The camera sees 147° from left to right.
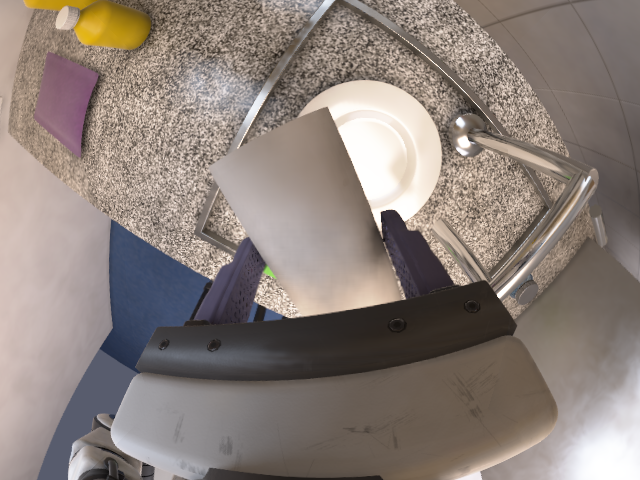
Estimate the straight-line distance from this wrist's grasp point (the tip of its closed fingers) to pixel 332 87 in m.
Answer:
0.250

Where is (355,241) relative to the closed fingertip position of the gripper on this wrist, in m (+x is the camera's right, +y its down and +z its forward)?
(0.017, 0.002, -0.034)

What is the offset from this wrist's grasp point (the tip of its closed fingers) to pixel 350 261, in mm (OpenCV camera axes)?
(15, 12, -33)

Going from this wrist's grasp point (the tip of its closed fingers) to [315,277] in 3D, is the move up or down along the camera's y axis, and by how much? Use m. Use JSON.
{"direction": "down", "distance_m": 0.020}

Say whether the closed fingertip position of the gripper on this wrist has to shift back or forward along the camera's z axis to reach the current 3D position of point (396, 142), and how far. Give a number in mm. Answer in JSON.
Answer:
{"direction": "forward", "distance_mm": 187}

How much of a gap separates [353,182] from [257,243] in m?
0.056

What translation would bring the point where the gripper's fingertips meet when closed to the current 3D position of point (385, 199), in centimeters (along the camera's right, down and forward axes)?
(10.4, -6.3, 22.9)

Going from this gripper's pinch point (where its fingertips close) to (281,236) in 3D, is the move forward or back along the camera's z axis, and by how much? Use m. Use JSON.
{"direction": "back", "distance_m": 0.044}

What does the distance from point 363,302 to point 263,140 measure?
0.310 ft

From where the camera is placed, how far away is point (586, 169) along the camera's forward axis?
0.114m

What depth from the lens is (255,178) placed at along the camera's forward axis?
0.314 ft

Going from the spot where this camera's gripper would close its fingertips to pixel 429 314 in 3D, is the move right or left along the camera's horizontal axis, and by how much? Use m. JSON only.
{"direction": "right", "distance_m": 0.028}

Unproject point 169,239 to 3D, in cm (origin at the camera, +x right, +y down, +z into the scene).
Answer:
(-30.1, -0.1, 43.5)

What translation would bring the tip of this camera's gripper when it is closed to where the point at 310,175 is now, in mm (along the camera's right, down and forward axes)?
(-4, -25, -53)

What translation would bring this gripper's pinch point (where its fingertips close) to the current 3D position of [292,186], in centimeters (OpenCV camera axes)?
(-1.1, -2.0, -5.4)

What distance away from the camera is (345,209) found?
0.112 m

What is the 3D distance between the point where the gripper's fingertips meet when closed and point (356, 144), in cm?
24.2

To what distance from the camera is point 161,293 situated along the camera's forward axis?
5.761 feet

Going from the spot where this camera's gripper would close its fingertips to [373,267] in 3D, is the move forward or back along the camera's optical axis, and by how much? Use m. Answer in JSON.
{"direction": "back", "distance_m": 0.023}
